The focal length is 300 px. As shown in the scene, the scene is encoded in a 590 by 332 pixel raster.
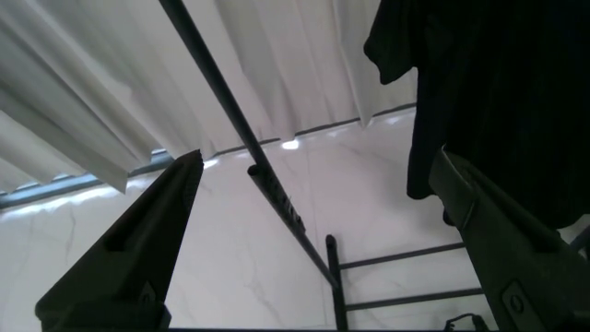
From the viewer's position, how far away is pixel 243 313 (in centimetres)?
111.4

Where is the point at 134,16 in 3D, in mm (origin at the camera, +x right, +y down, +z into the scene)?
(-571, -547, 1061)

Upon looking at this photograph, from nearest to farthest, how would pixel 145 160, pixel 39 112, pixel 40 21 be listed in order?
pixel 40 21 < pixel 39 112 < pixel 145 160

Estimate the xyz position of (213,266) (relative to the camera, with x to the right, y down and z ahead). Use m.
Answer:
(-0.337, 0.415, 1.263)

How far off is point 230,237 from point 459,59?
113.3 centimetres

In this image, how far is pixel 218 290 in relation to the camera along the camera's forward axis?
1.192 metres

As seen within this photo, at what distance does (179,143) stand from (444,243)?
1.256 metres

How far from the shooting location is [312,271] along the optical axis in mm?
1137

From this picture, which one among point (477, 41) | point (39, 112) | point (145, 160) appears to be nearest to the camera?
point (477, 41)

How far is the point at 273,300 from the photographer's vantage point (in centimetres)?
111.2

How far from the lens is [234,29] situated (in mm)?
1121

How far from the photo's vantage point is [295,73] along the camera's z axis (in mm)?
1318

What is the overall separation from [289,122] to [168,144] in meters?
0.605

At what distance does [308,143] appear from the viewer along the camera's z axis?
4.997 ft

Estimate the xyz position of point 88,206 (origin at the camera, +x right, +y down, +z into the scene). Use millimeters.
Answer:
(-1163, 216, 1686)

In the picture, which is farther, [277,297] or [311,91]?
[311,91]

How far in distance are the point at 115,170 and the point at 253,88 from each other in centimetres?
90.0

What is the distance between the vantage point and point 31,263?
1555 mm

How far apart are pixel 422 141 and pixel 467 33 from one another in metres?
0.232

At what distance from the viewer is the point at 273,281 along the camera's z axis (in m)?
1.153

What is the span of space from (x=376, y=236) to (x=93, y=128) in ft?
4.549

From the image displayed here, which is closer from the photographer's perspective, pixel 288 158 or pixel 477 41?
pixel 477 41

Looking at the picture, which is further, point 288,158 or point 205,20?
point 288,158
